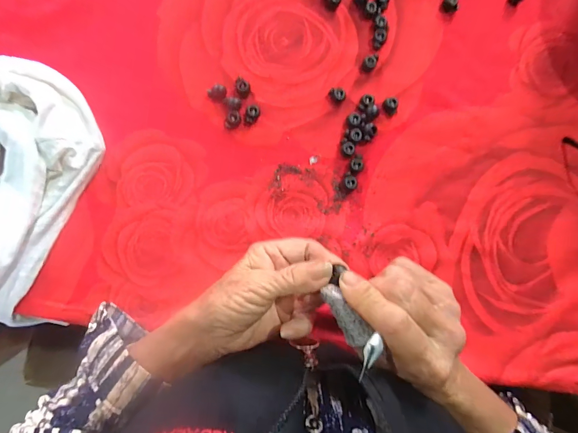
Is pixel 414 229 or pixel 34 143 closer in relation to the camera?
pixel 34 143

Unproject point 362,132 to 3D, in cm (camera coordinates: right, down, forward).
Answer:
(7.6, -8.8, 34.8)

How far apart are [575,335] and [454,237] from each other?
0.158 m

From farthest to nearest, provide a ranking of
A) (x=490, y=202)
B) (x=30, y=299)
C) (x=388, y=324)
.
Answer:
(x=490, y=202)
(x=30, y=299)
(x=388, y=324)

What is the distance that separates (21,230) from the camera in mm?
269

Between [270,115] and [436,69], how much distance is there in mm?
188

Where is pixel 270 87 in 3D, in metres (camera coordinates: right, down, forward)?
(-0.021, -0.138, 0.351)

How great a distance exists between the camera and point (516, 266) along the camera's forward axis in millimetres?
361

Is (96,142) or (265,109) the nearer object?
(96,142)

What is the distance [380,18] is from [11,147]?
0.381 metres

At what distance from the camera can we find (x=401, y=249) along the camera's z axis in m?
0.344

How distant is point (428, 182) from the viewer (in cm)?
35.8

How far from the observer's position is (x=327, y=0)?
1.189 ft

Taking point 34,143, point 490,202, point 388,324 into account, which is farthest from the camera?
point 490,202

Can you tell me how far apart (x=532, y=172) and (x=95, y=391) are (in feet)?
1.542

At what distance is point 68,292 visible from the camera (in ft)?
0.991

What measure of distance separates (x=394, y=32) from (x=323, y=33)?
0.256ft

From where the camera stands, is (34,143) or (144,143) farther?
(144,143)

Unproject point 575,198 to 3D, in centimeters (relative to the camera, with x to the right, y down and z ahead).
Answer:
(30.9, -1.9, 37.7)

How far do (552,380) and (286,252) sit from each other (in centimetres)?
32.2

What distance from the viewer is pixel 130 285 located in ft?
1.025

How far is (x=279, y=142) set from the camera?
0.347 metres

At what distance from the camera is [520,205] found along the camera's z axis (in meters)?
0.370
